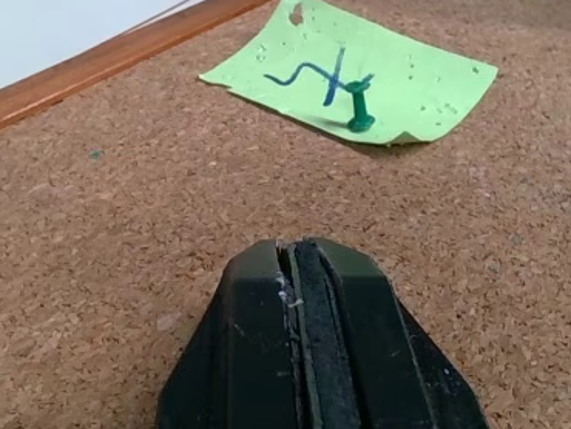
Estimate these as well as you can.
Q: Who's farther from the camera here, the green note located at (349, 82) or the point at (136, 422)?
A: the green note located at (349, 82)
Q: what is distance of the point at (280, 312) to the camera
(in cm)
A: Around 7.3 cm.
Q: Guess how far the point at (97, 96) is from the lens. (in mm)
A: I'd say 187 mm.
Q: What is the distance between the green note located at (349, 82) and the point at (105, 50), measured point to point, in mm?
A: 85 mm
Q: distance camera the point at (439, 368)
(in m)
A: Around 0.072 m.
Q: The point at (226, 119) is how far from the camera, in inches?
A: About 6.9 in.
